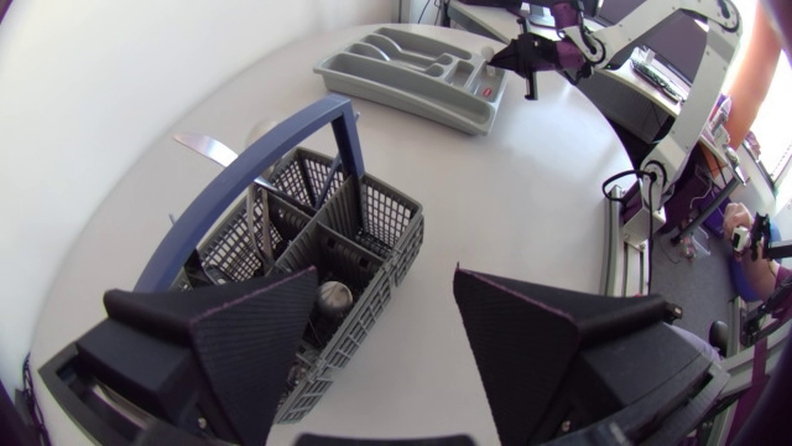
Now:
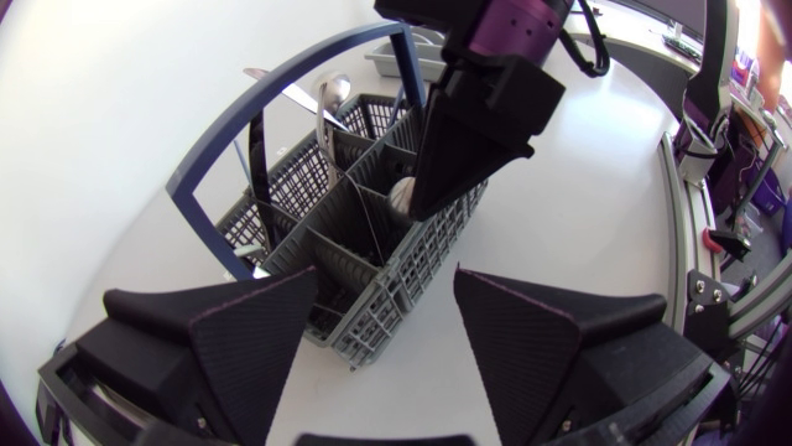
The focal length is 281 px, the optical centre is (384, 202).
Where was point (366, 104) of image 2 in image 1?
[303, 159]
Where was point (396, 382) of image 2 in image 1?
[331, 421]
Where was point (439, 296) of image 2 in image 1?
[367, 351]
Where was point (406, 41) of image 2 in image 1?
[346, 122]
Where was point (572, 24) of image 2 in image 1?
hidden
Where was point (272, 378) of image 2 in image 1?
on the gripper
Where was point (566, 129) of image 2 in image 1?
[511, 175]
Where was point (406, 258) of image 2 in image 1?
[332, 354]
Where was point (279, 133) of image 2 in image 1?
hidden
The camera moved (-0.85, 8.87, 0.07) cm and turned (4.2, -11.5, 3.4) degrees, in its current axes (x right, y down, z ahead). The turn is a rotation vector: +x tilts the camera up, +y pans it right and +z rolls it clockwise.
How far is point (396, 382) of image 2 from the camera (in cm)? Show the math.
In image 1: (331, 421)
Lens distortion: too large to triangulate
Estimated depth: about 21.3 cm
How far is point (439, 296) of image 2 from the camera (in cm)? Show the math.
In image 1: (367, 351)
Lens distortion: too large to triangulate
Estimated depth: about 25.9 cm
